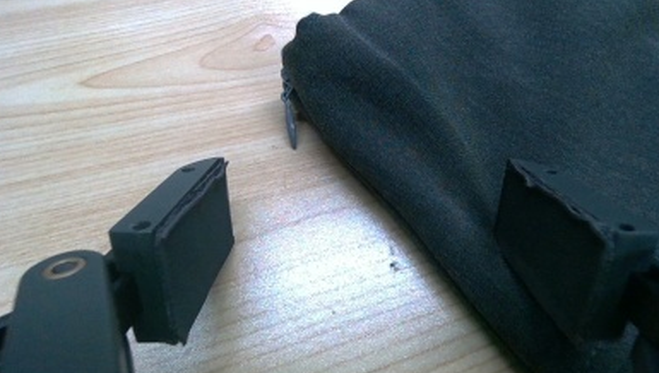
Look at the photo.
Input: The point at (x=211, y=243) or the point at (x=269, y=187): which one is nearer the camera?
A) the point at (x=211, y=243)
B) the point at (x=269, y=187)
Output: A)
Input: Check whether the distance from the camera to the point at (x=129, y=89) exceeds 0.05 m.
A) Yes
B) No
Output: A)
Input: Give the 3D distance separating the point at (x=372, y=274) and the point at (x=94, y=182).
A) 0.025 m
B) 0.085 m
C) 0.046 m
Output: B)
Input: how much behind the point at (x=372, y=274) is the point at (x=93, y=93)
A) 0.068 m
B) 0.042 m
C) 0.026 m
Output: C)
Input: How far does the point at (x=94, y=182) lie from the point of view of this shot?
A) 0.051 m
B) 0.111 m
Output: B)
Input: the depth at the point at (x=463, y=185)?
A) 0.051 m
B) 0.093 m
Output: B)
